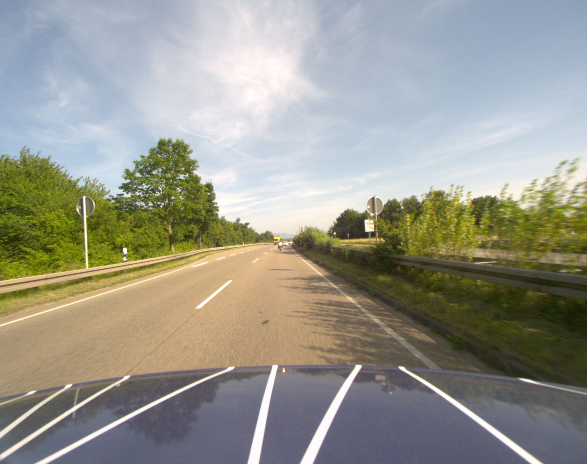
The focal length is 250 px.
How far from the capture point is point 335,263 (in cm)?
1356

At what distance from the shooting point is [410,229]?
8.24 m

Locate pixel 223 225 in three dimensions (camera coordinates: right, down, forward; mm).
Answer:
(-15463, -1336, 52449)

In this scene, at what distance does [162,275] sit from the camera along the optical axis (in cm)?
1215

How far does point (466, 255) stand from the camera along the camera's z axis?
5.46 meters

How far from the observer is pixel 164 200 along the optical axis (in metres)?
20.1

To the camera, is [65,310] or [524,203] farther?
[65,310]

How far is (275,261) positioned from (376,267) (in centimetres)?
1129

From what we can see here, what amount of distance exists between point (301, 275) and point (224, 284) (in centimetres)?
370

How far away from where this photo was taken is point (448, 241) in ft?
18.7

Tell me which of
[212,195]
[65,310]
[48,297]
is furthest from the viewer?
[212,195]

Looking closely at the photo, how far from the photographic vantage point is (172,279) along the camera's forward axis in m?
10.9

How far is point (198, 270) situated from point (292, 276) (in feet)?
21.2

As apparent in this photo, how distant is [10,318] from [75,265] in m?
7.26

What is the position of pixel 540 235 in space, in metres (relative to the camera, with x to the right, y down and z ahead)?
(3.48, 0.06, 3.79)

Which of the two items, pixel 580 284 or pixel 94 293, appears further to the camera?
pixel 94 293

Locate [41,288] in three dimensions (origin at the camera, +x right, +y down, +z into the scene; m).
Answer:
(-7.16, 1.60, 6.38)

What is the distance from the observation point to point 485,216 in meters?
4.56

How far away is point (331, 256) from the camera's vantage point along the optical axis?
55.6 ft

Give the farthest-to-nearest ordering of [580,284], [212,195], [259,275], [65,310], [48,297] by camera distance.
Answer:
[212,195] > [259,275] > [48,297] > [65,310] > [580,284]

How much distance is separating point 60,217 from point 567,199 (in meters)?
20.6

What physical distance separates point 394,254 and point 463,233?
84.7 inches

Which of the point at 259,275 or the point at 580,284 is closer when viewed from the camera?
the point at 580,284
